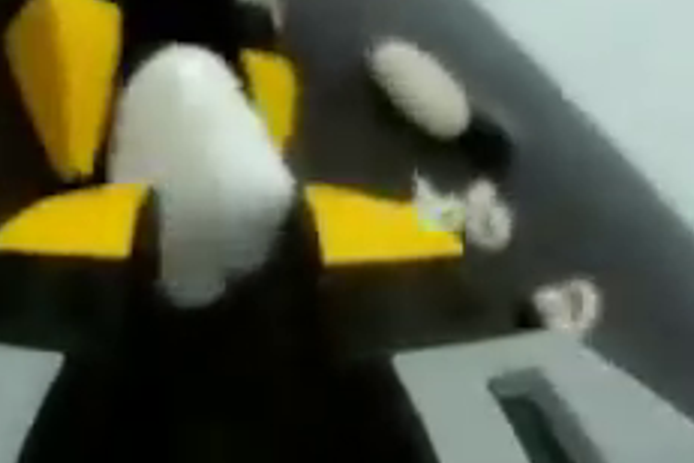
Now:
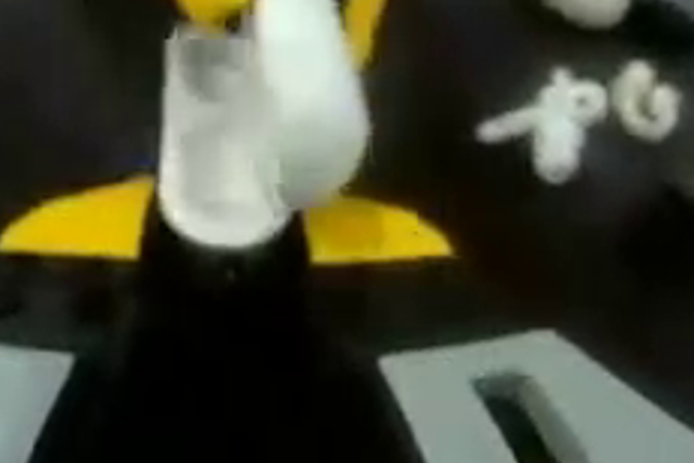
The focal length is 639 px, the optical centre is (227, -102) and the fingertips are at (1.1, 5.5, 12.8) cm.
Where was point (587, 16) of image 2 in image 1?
[435, 126]
